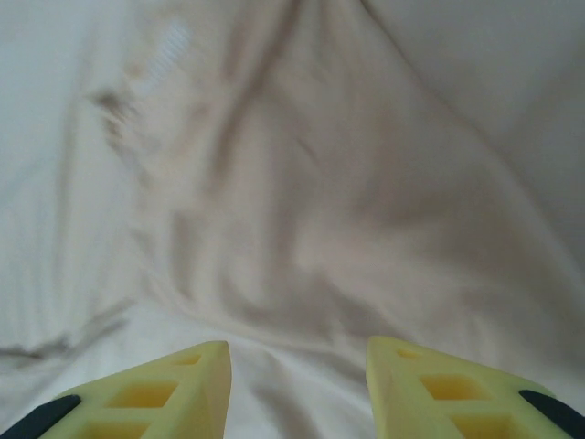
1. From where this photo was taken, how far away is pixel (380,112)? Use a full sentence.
The range from the camera to pixel (380,112) is 4.9 in.
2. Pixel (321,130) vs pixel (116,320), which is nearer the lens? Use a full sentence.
In the comparison between pixel (321,130) and pixel (116,320), the closer to the camera is pixel (321,130).
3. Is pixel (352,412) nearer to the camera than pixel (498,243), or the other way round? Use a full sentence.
Depth-wise, of pixel (498,243) and pixel (352,412), the nearer is pixel (498,243).
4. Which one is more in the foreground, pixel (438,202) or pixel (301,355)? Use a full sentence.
Of the two, pixel (438,202) and pixel (301,355), the one nearest the camera is pixel (438,202).
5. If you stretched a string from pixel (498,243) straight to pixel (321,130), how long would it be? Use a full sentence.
In the real scene, pixel (498,243) and pixel (321,130) are separated by 2.8 in, point to point.
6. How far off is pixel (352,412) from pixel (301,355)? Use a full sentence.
The actual distance between pixel (301,355) and pixel (352,412) is close to 1.2 in.
